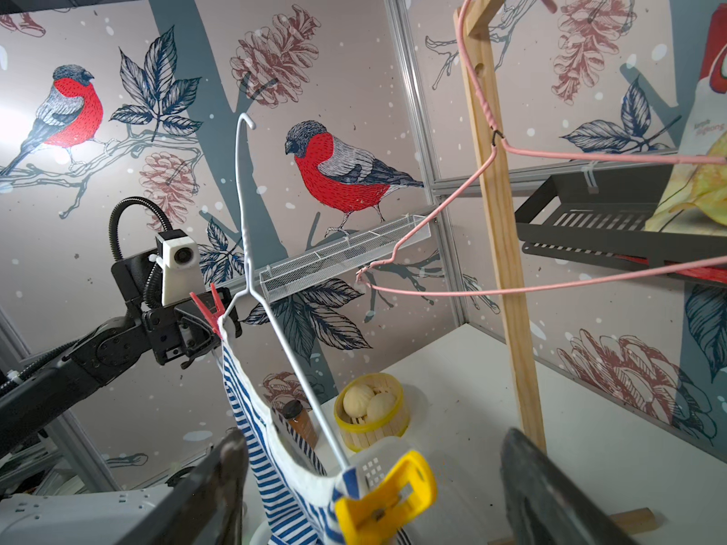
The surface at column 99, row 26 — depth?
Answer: around 60.9 centimeters
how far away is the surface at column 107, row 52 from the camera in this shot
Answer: around 62.1 centimeters
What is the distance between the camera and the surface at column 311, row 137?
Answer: around 77.9 centimeters
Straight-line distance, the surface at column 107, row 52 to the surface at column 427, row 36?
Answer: around 68.7 centimeters
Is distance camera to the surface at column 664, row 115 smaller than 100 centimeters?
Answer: yes
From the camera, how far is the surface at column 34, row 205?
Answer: around 62.8 centimeters
